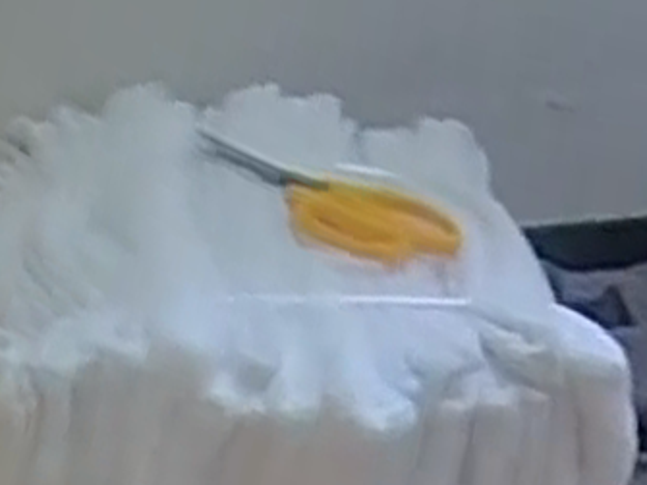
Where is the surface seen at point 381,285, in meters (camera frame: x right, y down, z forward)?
(0.027, 0.020, 0.722)

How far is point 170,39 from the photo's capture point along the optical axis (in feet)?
3.836

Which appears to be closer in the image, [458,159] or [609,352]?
[609,352]

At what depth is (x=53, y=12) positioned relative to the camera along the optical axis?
123.8 cm

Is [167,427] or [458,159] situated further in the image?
[458,159]

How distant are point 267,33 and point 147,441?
19.33 inches

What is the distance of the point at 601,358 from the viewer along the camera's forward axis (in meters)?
0.665

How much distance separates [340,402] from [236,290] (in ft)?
0.261

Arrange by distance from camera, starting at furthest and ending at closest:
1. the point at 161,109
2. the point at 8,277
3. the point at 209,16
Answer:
the point at 209,16
the point at 161,109
the point at 8,277

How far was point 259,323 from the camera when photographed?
2.243 ft

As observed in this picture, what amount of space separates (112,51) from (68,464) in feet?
2.032

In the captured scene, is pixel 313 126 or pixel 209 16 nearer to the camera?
pixel 313 126

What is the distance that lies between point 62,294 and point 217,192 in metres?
0.112

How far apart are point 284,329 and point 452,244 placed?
126 millimetres

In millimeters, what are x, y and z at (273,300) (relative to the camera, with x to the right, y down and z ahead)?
(-23, 26, 698)

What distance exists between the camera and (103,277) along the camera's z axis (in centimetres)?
70.7

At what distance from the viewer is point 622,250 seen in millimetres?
1137

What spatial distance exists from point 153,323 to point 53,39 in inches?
25.36

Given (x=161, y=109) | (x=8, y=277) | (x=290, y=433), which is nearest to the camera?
(x=290, y=433)

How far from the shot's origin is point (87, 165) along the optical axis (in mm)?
832

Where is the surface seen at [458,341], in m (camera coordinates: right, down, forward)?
(0.060, 0.044, 0.683)

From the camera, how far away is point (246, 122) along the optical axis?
0.923 meters

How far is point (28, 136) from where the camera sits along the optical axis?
0.923 meters
